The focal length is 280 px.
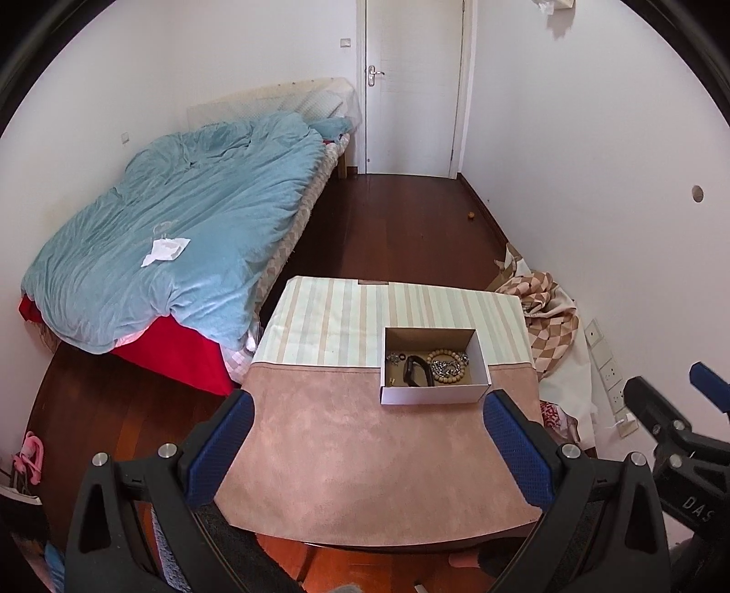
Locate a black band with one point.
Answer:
(415, 371)

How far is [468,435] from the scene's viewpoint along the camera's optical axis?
1.381 ft

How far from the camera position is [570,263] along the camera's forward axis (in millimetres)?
912

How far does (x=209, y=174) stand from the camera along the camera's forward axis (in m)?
1.085

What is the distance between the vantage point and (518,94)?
1.056m

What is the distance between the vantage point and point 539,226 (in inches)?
45.22

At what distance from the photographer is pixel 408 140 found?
213.2cm

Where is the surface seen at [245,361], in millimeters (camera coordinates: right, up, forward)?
(-294, -125, 625)

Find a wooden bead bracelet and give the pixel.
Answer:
[450,371]

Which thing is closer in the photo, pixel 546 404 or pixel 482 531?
pixel 482 531

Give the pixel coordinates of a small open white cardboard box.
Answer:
(431, 395)

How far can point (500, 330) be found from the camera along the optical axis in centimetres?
58.1

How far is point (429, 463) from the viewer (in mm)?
392

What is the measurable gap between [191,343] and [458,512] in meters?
0.672

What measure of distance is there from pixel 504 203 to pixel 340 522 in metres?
1.795

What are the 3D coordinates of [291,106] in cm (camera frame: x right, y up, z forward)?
(-60.5, 163.9, 176.7)

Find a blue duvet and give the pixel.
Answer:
(174, 237)

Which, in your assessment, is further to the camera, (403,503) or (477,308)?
(477,308)

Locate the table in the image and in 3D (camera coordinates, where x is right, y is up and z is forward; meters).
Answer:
(329, 456), at (-0.060, -0.235, 0.401)

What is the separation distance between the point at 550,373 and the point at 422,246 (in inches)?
40.09

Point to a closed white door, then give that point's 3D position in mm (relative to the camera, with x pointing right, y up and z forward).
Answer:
(411, 91), at (370, 1804, 1785)

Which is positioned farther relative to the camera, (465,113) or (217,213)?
(465,113)

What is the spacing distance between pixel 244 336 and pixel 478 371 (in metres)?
0.497
